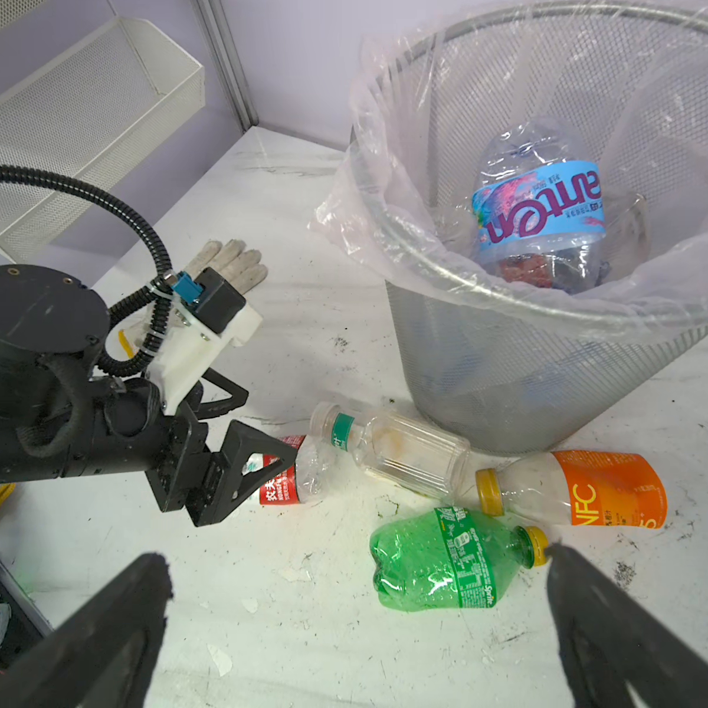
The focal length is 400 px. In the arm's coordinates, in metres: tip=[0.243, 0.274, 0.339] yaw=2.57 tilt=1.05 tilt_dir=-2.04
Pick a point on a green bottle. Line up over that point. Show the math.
Green bottle: at (447, 567)
Where the gripper would land: (405, 603)
Error right in the image ≈ 0.037 m
Error up in the image ≈ 0.022 m
Image right, in the arm's axes = (cos(yaw), sin(yaw)) = (cos(2.57), sin(2.57)) = (-0.841, 0.541)
Image up, in the arm's axes = (-sin(yaw), cos(yaw)) = (-0.541, -0.841)
Move = error right × image right + error up × image up = 0.037 × (-0.841, 0.541) + 0.022 × (-0.541, -0.841) = (-0.043, 0.002) m
Target = tip + move = (0.243, 0.274) + (-0.043, 0.002) = (0.200, 0.276) m
Length of the move = √((-0.043)² + 0.002²) = 0.043 m
Lined up before moving (within 0.02 m)? 0.043 ≥ 0.02, so no
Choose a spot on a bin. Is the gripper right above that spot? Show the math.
Bin: at (526, 366)
Where the gripper would land: (405, 603)
Error right in the image ≈ 0.088 m
Error up in the image ≈ 0.107 m
Image right, in the arm's axes = (cos(yaw), sin(yaw)) = (cos(2.57), sin(2.57)) = (-0.841, 0.541)
Image up, in the arm's axes = (-sin(yaw), cos(yaw)) = (-0.541, -0.841)
Move = error right × image right + error up × image up = 0.088 × (-0.841, 0.541) + 0.107 × (-0.541, -0.841) = (-0.132, -0.042) m
Target = tip + move = (0.243, 0.274) + (-0.132, -0.042) = (0.111, 0.232) m
Length of the move = √((-0.132)² + (-0.042)²) = 0.139 m
Lined up (within 0.02 m)? 0.139 ≥ 0.02, so no
